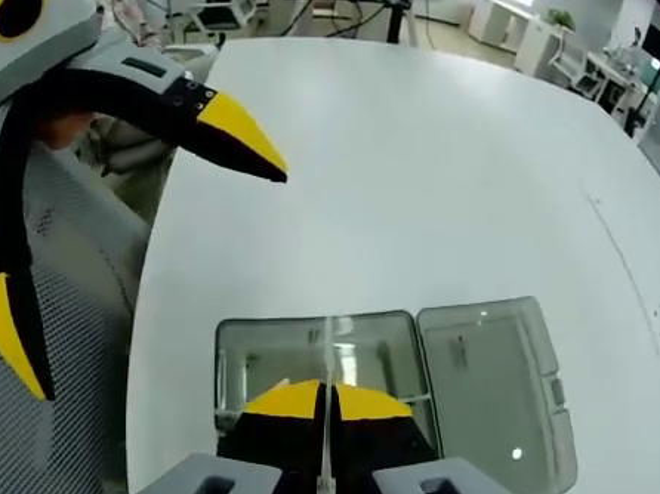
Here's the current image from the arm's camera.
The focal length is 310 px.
<question>Is the gap between the camera and the point at (x=472, y=172) smaller than 83 cm?</question>
<answer>yes</answer>
<question>Taking depth into account, what's the distance between the point at (x=219, y=65) and the point at (x=459, y=62)? Use a full sentence.</question>
<answer>In the real scene, the point at (x=219, y=65) and the point at (x=459, y=62) are separated by 52.1 cm, point to point.</answer>
<question>Does the camera see the point at (x=219, y=65) from a shorter distance than the point at (x=345, y=394)?</question>
<answer>no</answer>
